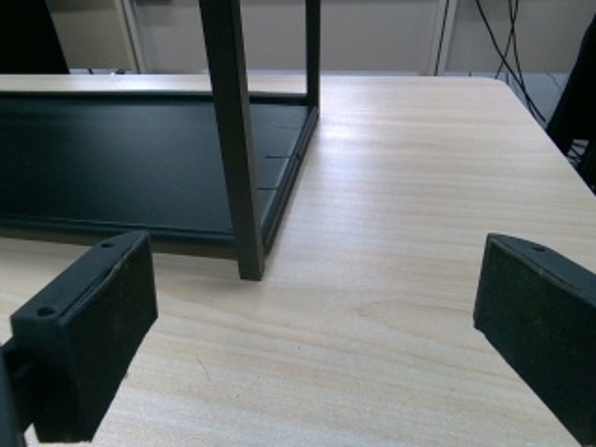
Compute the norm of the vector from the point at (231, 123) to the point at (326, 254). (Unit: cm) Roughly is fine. Somewhere around 12 centimeters.
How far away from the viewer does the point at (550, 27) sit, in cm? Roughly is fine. About 150 centimeters.
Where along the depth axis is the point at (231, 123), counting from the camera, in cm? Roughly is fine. It's 21 centimeters away.
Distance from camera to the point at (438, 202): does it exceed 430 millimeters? no
